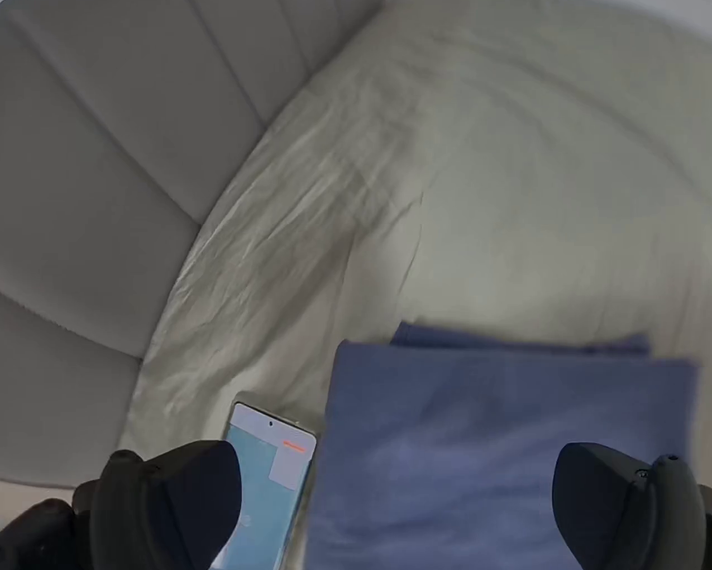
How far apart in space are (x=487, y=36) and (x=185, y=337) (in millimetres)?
574

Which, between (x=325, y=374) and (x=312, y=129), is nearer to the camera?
(x=325, y=374)

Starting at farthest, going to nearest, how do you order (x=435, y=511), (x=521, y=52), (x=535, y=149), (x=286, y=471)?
(x=521, y=52), (x=535, y=149), (x=286, y=471), (x=435, y=511)

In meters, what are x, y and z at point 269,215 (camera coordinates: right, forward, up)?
(-0.086, 0.304, 0.068)

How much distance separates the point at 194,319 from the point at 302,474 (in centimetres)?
17.3

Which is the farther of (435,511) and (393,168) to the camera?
(393,168)

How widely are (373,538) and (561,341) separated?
0.579 feet

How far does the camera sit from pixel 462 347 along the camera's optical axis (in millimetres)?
195

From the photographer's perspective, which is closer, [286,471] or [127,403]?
[286,471]

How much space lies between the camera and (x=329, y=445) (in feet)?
0.62

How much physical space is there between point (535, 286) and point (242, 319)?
23.0 centimetres

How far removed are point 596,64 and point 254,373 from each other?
1.836 feet

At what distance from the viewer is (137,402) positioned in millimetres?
257

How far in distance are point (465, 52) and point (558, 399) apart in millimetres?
452

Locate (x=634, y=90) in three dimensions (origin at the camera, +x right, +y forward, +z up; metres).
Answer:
(0.346, 0.248, 0.263)

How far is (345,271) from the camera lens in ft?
0.81

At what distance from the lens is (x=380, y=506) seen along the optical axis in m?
0.17

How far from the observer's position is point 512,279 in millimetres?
204

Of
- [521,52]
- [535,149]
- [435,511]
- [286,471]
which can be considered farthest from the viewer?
[521,52]

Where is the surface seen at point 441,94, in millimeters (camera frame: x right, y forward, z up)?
(93, 318, 223)

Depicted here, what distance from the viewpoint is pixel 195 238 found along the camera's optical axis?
0.34 m

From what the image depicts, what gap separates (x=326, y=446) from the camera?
0.620 feet

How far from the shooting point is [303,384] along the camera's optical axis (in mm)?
216
